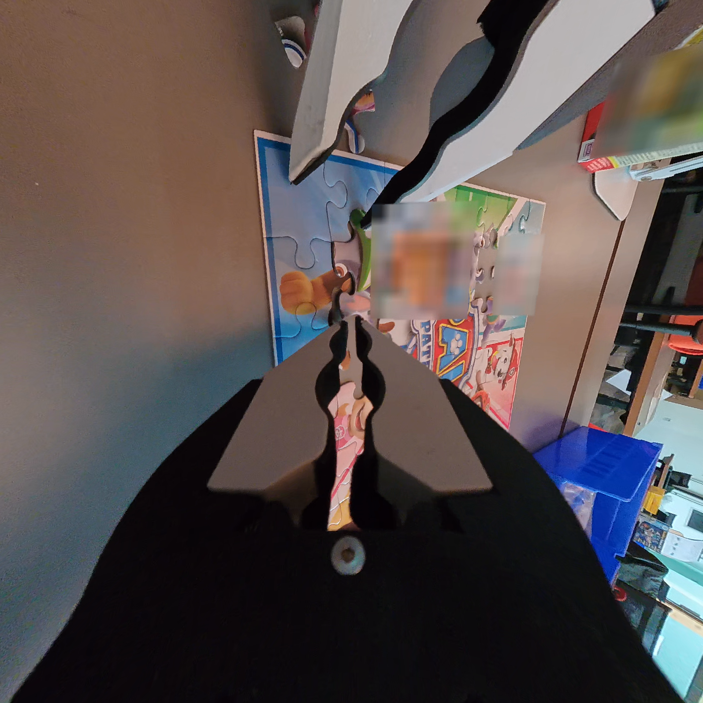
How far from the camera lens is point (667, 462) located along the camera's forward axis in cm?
404.6

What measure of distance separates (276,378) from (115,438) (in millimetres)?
66

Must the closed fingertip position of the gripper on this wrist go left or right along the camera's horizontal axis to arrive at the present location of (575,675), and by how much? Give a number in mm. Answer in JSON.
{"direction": "right", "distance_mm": 28}

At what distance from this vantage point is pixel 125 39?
0.280 ft

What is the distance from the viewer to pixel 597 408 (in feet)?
12.95

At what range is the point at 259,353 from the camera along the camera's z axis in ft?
0.43

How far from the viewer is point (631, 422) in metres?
1.33

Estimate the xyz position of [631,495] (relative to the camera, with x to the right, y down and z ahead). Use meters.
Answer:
(0.287, 0.147, 0.302)

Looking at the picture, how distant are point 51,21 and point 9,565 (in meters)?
0.16

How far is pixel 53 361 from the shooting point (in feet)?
0.30

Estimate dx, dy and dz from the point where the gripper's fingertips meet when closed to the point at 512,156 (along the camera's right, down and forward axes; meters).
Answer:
(0.118, -0.129, 0.065)

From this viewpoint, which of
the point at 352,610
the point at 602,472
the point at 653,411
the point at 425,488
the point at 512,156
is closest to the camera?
the point at 352,610

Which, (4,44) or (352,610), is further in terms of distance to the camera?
(4,44)

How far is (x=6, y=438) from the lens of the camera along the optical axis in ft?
0.29

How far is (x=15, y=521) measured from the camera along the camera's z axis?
3.70 inches

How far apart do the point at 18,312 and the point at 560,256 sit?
0.40 m

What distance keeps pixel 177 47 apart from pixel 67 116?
0.04 m

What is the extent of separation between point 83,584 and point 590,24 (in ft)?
0.79

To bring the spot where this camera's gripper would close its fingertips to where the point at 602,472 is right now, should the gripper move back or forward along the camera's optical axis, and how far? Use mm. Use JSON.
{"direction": "forward", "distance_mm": 200}

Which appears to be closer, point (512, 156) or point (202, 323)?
point (202, 323)

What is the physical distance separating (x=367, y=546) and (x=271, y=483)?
2.5 centimetres

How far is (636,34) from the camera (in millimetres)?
82

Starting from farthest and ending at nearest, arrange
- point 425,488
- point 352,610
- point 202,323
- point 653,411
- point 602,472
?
point 653,411
point 602,472
point 202,323
point 425,488
point 352,610

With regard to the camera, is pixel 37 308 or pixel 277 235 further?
pixel 277 235

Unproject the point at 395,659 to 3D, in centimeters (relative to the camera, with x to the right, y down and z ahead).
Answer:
(0.6, 4.1, 3.9)

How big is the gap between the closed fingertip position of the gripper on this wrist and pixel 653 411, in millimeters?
2221

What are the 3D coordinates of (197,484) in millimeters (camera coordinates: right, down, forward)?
(-33, 29, 64)
